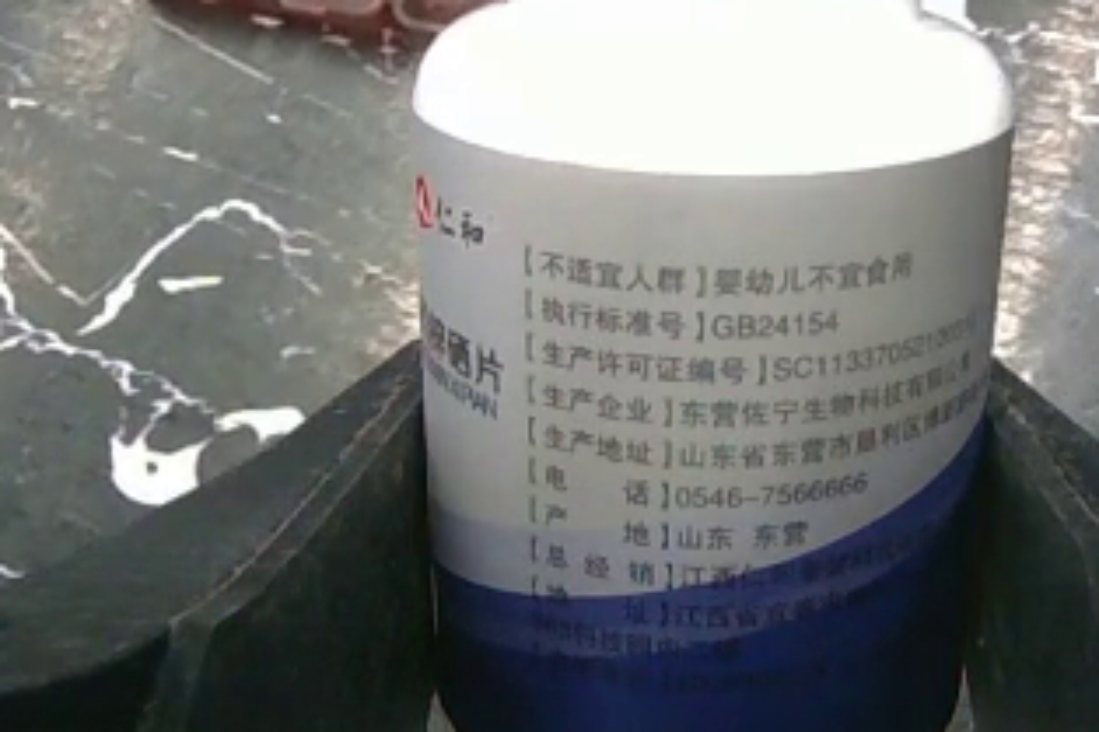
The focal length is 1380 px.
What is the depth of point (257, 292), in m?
0.258
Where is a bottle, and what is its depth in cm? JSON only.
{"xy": [712, 190], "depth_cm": 9.4}
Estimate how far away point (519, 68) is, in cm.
10.1
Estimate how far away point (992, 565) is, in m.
0.118
